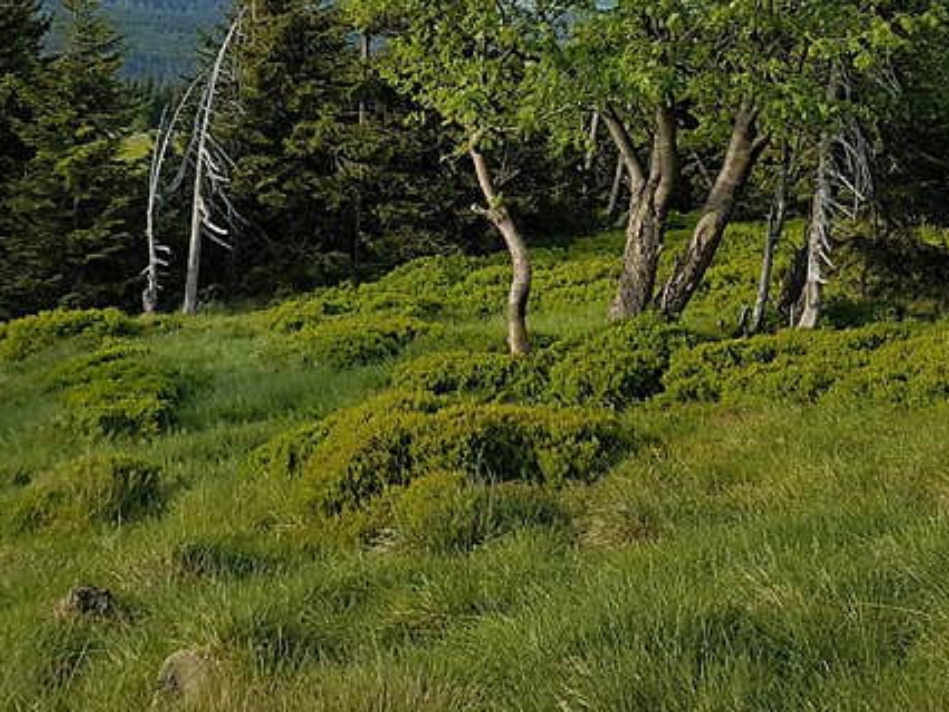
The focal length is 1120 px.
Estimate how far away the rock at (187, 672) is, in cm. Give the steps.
Endpoints: (158, 672), (216, 672)
True size ≈ 27.1 cm
Apparent size = 216 − 158 = 58 px
Distance from the camera = focal length × true size / apparent size = 1120 × 27.1 / 58 = 523.3 cm
